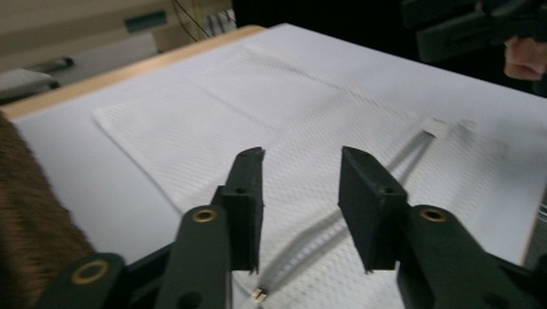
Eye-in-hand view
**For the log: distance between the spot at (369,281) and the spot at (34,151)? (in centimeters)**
36.2

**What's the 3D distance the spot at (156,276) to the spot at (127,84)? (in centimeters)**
41.7

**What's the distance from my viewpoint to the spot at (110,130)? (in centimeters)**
33.0

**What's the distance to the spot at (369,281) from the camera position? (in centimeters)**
20.0

